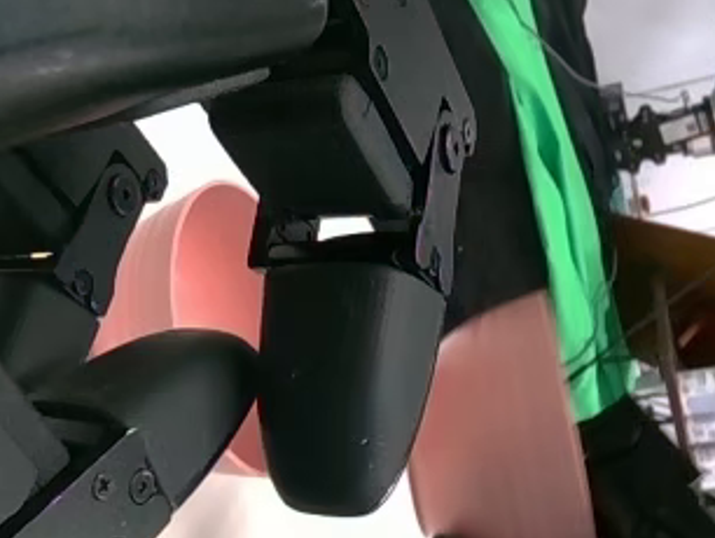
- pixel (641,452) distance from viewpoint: 30.2 cm
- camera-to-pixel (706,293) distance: 126.0 cm
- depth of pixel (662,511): 28.5 cm
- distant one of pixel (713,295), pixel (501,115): pixel (713,295)
